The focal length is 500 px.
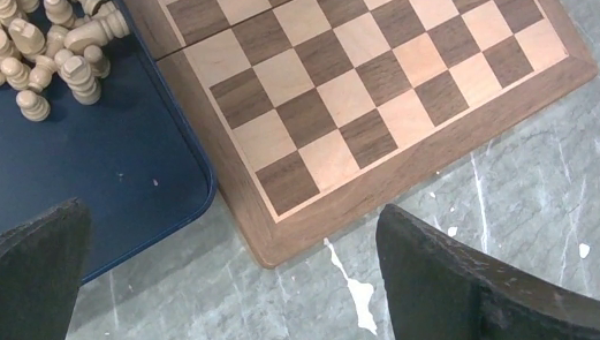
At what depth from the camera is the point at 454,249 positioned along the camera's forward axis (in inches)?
4.23

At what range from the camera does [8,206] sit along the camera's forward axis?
28.3cm

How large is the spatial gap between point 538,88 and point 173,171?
262 mm

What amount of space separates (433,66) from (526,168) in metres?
0.11

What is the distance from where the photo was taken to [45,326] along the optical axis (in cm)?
11.4

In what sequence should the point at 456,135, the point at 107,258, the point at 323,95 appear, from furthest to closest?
the point at 456,135, the point at 323,95, the point at 107,258

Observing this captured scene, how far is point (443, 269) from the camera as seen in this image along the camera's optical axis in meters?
0.10

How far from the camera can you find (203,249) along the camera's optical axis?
0.31 meters

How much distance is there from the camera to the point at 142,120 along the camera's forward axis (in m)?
0.31

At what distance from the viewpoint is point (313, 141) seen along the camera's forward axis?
0.32 metres

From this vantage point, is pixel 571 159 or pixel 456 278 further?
pixel 571 159

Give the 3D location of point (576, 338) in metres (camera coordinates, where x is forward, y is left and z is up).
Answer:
(0.061, -0.032, -0.019)

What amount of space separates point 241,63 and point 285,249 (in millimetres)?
118

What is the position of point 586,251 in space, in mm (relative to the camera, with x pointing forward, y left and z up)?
(389, -210, -60)

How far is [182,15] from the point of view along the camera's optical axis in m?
0.30

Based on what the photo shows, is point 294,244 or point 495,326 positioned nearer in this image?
point 495,326

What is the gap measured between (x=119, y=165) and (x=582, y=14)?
0.38 m

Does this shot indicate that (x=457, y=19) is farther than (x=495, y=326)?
Yes

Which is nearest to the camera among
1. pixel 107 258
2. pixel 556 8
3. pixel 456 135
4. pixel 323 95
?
pixel 107 258

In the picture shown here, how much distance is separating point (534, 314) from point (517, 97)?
321 millimetres

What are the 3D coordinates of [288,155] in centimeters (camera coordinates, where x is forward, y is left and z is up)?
(31.0, 0.8, 0.9)

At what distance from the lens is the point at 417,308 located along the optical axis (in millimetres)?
116

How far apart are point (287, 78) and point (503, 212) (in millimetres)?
187
